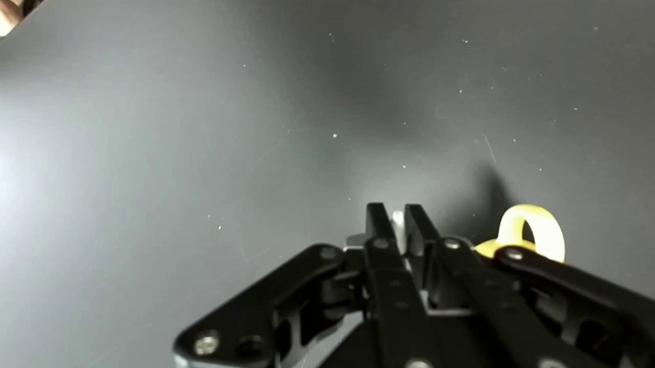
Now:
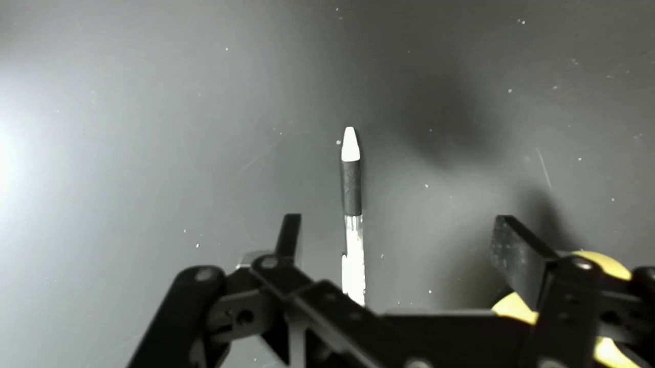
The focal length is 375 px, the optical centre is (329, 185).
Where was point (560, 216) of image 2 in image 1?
[503, 184]
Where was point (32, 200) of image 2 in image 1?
[72, 198]
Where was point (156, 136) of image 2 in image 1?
[183, 137]
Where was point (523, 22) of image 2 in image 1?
[464, 41]
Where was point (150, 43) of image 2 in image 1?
[179, 63]
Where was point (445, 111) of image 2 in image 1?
[413, 108]
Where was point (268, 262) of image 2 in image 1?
on the gripper
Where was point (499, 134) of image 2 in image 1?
[454, 124]
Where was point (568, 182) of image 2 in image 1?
[506, 158]
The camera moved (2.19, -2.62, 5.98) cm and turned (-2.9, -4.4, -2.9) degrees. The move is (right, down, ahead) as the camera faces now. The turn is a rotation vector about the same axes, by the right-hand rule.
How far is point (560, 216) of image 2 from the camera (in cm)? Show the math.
In image 1: (503, 184)
Lens distortion: small
Corrected for the turn = (503, 184) rotated by (2.9, 4.4, 2.9) degrees = (540, 175)
Shift in y = 175 - 216 = -41 px
Pixels from centre = 175 - 185 = -10 px
Depth = (focal length × move down - pixels from centre × move ahead) / shift = (375 × (-2.62) - (-10) × 5.98) / (-41) = (-982.5 - (-59.8)) / (-41) = -922.7 / (-41) = 22.5 cm
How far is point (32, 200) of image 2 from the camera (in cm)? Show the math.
In image 1: (72, 198)
Lens distortion: small
Corrected for the turn = (72, 198) rotated by (2.9, 4.4, 2.9) degrees = (112, 167)
Shift in x = 112 - 32 = 80 px
Pixels from centre = 112 - 329 = -217 px
Depth = (focal length × move right - pixels from centre × move ahead) / shift = (375 × 2.19 - (-217) × 5.98) / 80 = (821.25 - (-1297.66)) / 80 = 2118.91 / 80 = 26.5 cm
